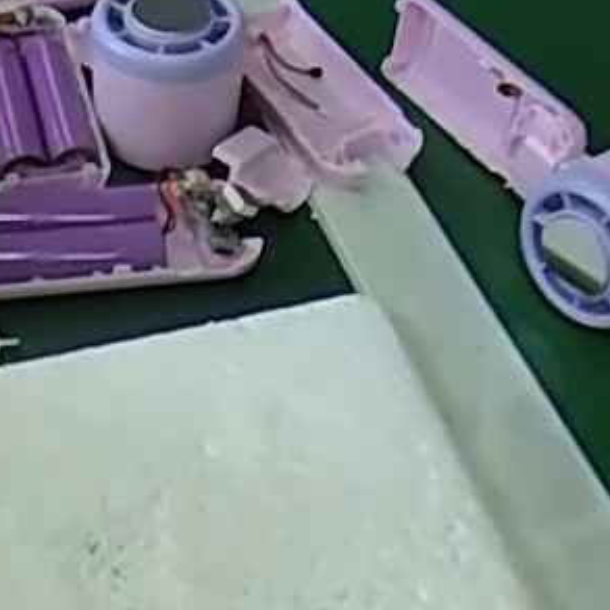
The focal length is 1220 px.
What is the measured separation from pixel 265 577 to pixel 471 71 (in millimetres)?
224

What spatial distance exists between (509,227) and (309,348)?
10.8 centimetres

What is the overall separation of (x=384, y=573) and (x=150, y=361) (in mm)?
101

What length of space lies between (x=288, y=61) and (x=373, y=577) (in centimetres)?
23.8

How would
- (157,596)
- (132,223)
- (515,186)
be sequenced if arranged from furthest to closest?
(515,186)
(132,223)
(157,596)

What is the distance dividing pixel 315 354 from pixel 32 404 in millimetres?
92

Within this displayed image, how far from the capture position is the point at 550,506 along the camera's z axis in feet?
1.25

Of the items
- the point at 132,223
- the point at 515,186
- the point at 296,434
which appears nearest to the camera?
the point at 296,434

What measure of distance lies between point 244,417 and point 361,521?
0.163 feet

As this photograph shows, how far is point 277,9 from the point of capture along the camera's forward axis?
0.51m

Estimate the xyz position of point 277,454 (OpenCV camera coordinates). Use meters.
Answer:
(-0.008, 0.045, 0.368)

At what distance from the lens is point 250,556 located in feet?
1.12

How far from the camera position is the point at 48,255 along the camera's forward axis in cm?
40.7

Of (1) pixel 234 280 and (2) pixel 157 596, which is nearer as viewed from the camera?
(2) pixel 157 596

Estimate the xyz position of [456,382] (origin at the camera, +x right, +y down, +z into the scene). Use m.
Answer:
(0.050, 0.025, 0.408)

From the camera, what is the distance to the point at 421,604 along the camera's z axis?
0.34 m

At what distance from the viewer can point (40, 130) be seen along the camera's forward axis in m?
0.44

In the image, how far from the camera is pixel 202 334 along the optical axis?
395 mm

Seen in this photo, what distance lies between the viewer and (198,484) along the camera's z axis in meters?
0.36

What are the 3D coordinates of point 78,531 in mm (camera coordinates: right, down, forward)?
(-64, 64, 345)

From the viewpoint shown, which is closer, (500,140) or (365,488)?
(365,488)

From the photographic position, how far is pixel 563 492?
386mm
